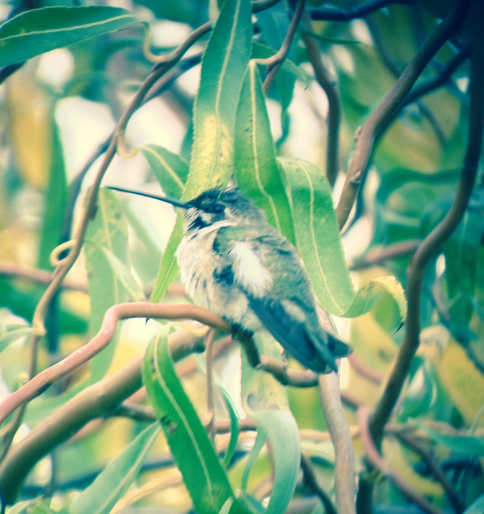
the thin twig at (x=332, y=101) distance to camera	24 cm
farther item, the green leaf at (x=104, y=269) vs the spot at (x=453, y=360)	The spot at (x=453, y=360)
direct distance the thin twig at (x=332, y=101)–the dark green leaf at (x=259, y=155)	4 cm
camera range to the dark green leaf at (x=259, y=155)	21 cm
shallower of the spot at (x=237, y=23) and the spot at (x=71, y=93)	The spot at (x=237, y=23)
closer to camera (the hummingbird at (x=250, y=274) vs the spot at (x=366, y=373))	The hummingbird at (x=250, y=274)
the spot at (x=366, y=373) / the hummingbird at (x=250, y=274) distance	10 cm
